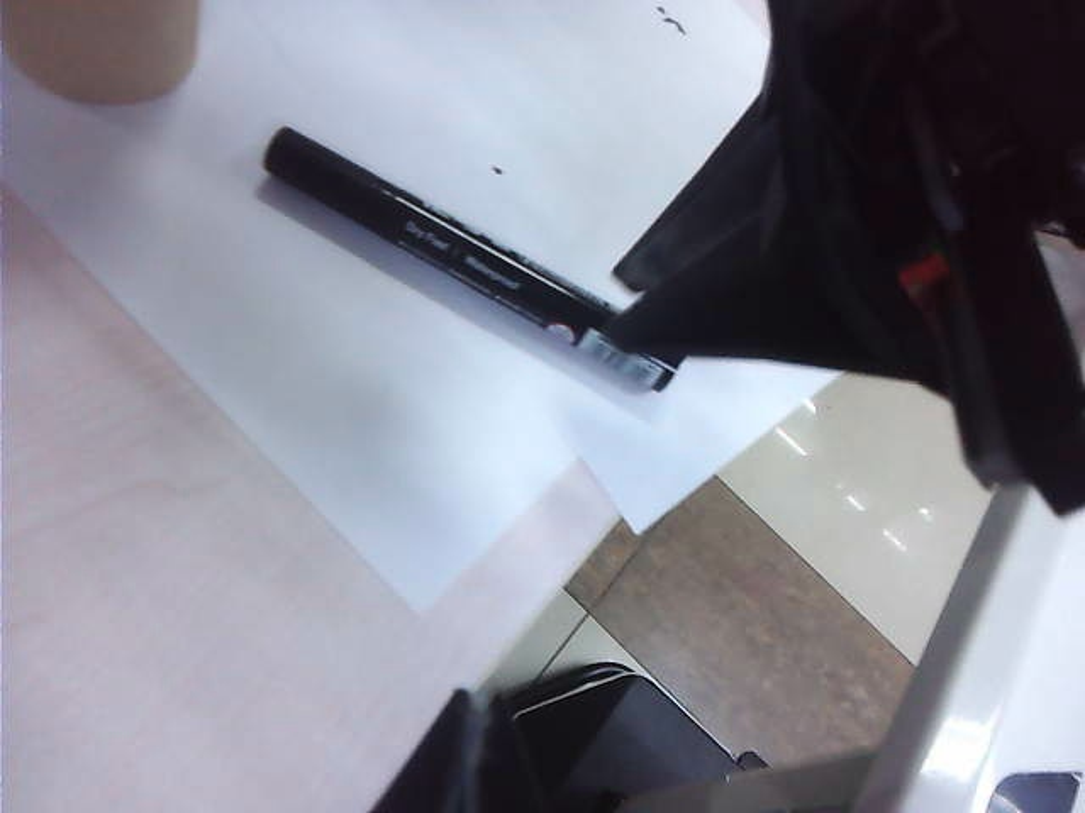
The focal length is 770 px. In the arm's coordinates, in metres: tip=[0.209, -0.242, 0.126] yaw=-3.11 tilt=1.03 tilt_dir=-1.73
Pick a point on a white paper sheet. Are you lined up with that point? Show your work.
White paper sheet: at (419, 414)
Going straight down, the gripper lands at: (377, 765)
Gap right in the picture ~ 0.000 m
Gap up in the picture ~ 0.091 m
Picture right, in the arm's axes = (cos(yaw), sin(yaw)) = (cos(-3.11), sin(-3.11)) = (-1.000, -0.032)
Picture up, in the arm's axes = (-sin(yaw), cos(yaw)) = (0.032, -1.000)
Move = gap right * picture right + gap up * picture up = 0.000 * (-1.000, -0.032) + 0.091 * (0.032, -1.000) = (0.003, -0.091) m
Goal = tip + move = (0.209, -0.242) + (0.003, -0.091) = (0.212, -0.333) m
Length of the move = sqrt(0.003**2 + (-0.091)**2) = 0.091 m
Lined up (within 0.02 m)? 0.091 >= 0.02, so no
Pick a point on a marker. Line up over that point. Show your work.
Marker: at (502, 275)
Going straight down, the gripper lands at: (377, 765)
Gap right in the picture ~ 0.017 m
Gap up in the picture ~ 0.135 m
Picture right, in the arm's axes = (cos(yaw), sin(yaw)) = (cos(-3.11), sin(-3.11)) = (-1.000, -0.032)
Picture up, in the arm's axes = (-sin(yaw), cos(yaw)) = (0.032, -1.000)
Move = gap right * picture right + gap up * picture up = 0.017 * (-1.000, -0.032) + 0.135 * (0.032, -1.000) = (-0.013, -0.136) m
Goal = tip + move = (0.209, -0.242) + (-0.013, -0.136) = (0.196, -0.378) m
Length of the move = sqrt((-0.013)**2 + (-0.136)**2) = 0.137 m
Lined up already (within 0.02 m)? 0.137 >= 0.02, so no
